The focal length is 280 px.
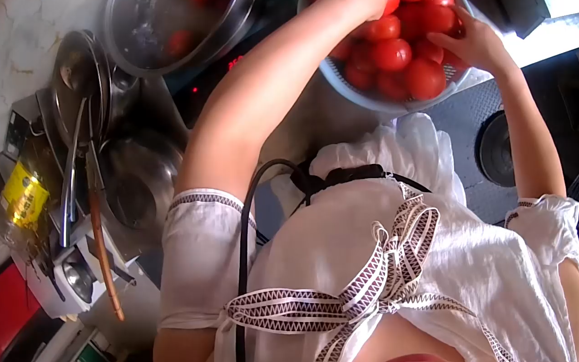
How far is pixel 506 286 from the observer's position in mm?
151

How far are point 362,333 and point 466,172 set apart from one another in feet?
4.356

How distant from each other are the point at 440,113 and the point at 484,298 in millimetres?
1206

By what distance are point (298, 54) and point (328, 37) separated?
0.124ft

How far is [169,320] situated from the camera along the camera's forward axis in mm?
168

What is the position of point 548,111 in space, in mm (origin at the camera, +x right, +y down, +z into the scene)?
(1352, -403, 971)

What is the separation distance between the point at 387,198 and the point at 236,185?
0.136m

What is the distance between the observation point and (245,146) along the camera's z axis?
24.6 cm

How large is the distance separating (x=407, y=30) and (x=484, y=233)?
0.340 m

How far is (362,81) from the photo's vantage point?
463 mm

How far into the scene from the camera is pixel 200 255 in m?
0.189

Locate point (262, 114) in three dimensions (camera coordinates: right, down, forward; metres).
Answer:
(-0.026, -0.059, 0.245)

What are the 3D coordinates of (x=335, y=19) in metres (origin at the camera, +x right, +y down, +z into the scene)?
(0.037, -0.156, 0.234)

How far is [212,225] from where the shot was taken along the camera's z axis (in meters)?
0.201

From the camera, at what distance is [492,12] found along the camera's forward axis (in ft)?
1.340

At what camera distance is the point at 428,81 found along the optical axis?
360 millimetres

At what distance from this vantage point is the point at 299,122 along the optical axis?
582 millimetres
